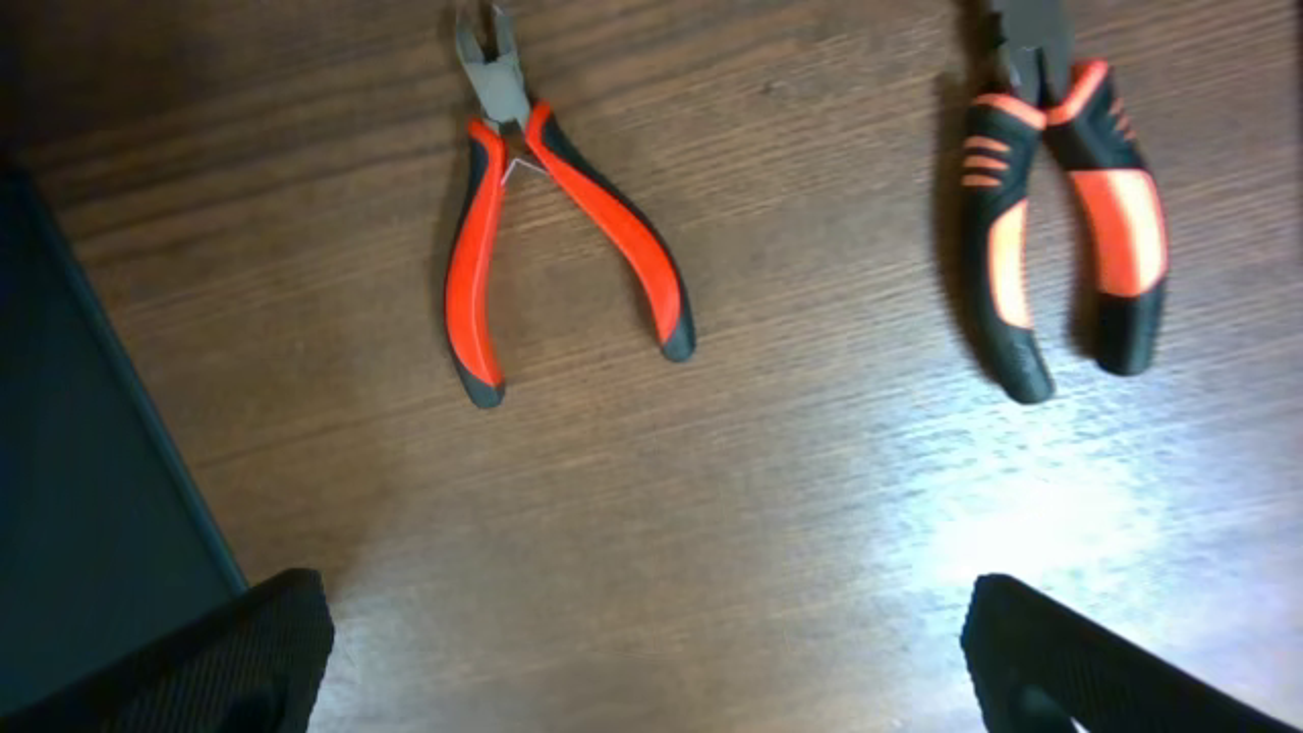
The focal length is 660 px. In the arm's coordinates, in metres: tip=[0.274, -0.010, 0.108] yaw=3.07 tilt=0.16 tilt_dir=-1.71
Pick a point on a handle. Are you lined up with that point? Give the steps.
Handle: pixel (617, 216)
Spot straight below the gripper: (643, 373)
Gap right in the image ≈ -0.008 m
Gap up in the image ≈ 0.050 m
Image right, in the arm's axes = (cos(yaw), sin(yaw)) = (cos(3.07), sin(3.07)) = (-0.997, 0.072)
Image up, in the arm's axes = (-sin(yaw), cos(yaw)) = (-0.072, -0.997)
Move = gap right × image right + gap up × image up = -0.008 × (-0.997, 0.072) + 0.050 × (-0.072, -0.997) = (0.004, -0.050) m
New position = tip + move = (0.274, -0.010) + (0.004, -0.050) = (0.278, -0.060) m
Distance to move = √(0.004² + (-0.050)²) = 0.050 m
Lined up (within 0.02 m)? 0.050 ≥ 0.02, so no
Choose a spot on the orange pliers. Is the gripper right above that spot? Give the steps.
Orange pliers: pixel (514, 113)
Spot straight below the gripper: (643, 373)
Gap right in the image ≈ -0.036 m
Gap up in the image ≈ 0.077 m
Image right, in the arm's axes = (cos(yaw), sin(yaw)) = (cos(3.07), sin(3.07)) = (-0.997, 0.072)
Image up, in the arm's axes = (-sin(yaw), cos(yaw)) = (-0.072, -0.997)
Move = gap right × image right + gap up × image up = -0.036 × (-0.997, 0.072) + 0.077 × (-0.072, -0.997) = (0.030, -0.079) m
New position = tip + move = (0.274, -0.010) + (0.030, -0.079) = (0.304, -0.089) m
Distance to move = √(0.030² + (-0.079)²) = 0.085 m
Lined up (within 0.02 m)? 0.085 ≥ 0.02, so no
